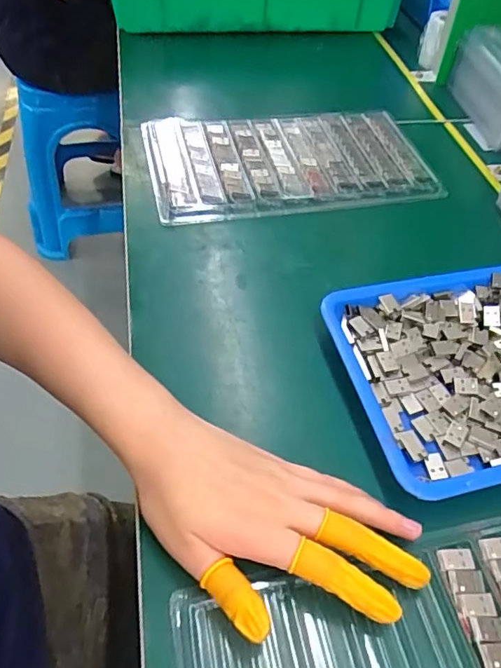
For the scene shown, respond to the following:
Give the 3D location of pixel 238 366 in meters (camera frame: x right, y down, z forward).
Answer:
(-0.009, 0.024, 0.411)

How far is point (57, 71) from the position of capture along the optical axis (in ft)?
4.217

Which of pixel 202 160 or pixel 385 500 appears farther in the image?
pixel 202 160

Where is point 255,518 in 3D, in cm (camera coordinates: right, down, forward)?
(0.3, 9.8, 29.3)

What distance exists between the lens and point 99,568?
18.31 inches

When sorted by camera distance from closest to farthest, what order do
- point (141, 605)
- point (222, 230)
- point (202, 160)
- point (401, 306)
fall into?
point (141, 605)
point (401, 306)
point (222, 230)
point (202, 160)

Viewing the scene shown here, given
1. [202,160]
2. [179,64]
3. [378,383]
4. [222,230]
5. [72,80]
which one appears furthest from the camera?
[72,80]

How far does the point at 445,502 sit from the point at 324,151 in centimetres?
40.1

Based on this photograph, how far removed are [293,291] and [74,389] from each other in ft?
0.687

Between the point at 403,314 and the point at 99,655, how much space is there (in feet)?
1.223

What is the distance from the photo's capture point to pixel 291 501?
30.5cm

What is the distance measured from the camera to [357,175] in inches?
22.15

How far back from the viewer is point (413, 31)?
835mm

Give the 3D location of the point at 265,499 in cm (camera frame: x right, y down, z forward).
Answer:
(0.9, 9.1, 30.2)

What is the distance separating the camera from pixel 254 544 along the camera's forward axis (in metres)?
0.289

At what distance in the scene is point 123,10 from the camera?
76.5 centimetres

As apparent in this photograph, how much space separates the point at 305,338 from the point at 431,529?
0.563 ft

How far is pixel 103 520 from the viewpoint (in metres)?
0.499

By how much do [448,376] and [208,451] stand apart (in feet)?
0.625

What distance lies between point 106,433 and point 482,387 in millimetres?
260

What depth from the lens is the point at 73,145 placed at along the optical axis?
1720mm

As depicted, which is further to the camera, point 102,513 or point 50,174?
point 50,174

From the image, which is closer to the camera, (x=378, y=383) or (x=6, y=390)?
(x=378, y=383)
